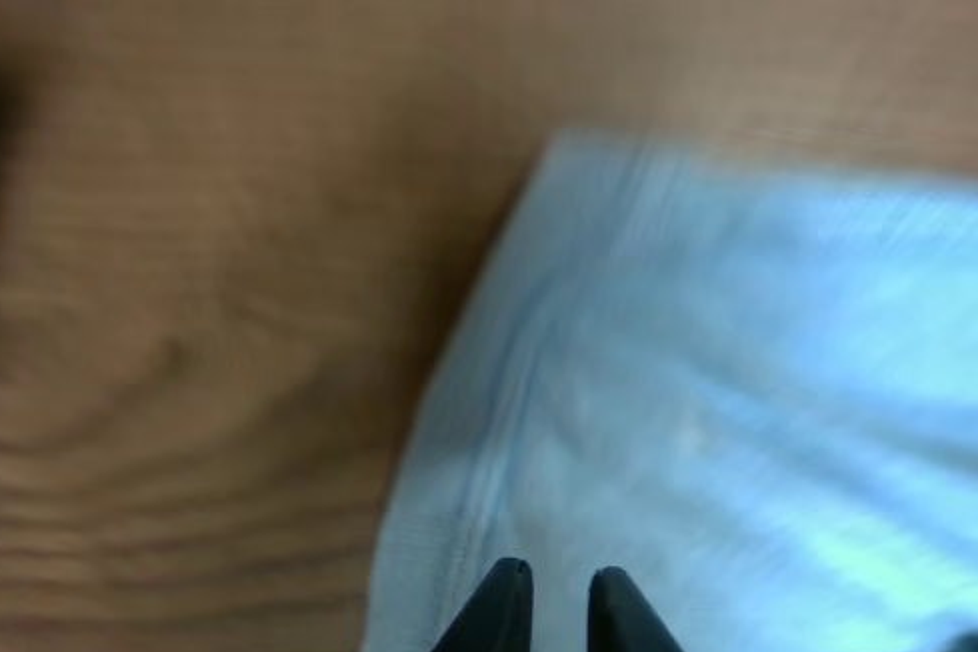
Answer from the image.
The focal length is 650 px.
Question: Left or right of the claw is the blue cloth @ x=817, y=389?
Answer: Right, I think.

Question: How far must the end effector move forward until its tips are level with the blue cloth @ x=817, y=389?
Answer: Approximately 1.7in.

